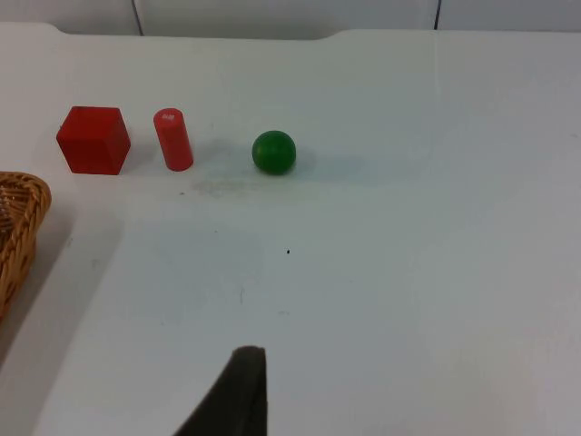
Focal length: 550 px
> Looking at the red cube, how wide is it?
Around 73mm.
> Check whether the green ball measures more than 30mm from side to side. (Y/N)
Y.
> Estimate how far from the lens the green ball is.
Around 540mm.
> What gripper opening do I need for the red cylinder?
Around 28mm.
